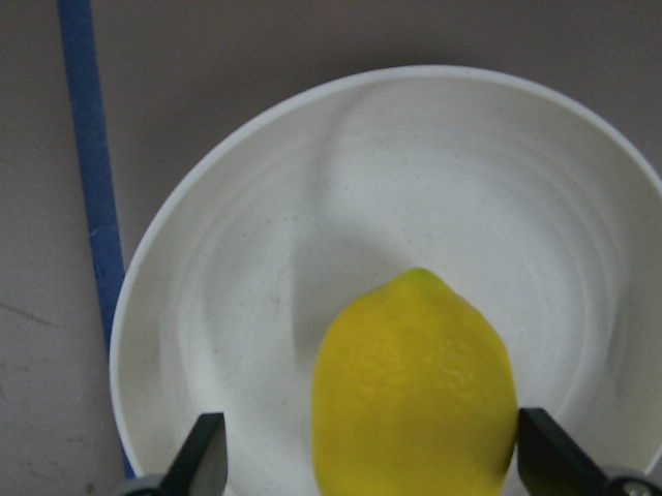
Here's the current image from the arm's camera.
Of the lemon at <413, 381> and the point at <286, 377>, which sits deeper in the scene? The point at <286, 377>.
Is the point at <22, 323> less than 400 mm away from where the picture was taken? Yes.
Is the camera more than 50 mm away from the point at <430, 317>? Yes.
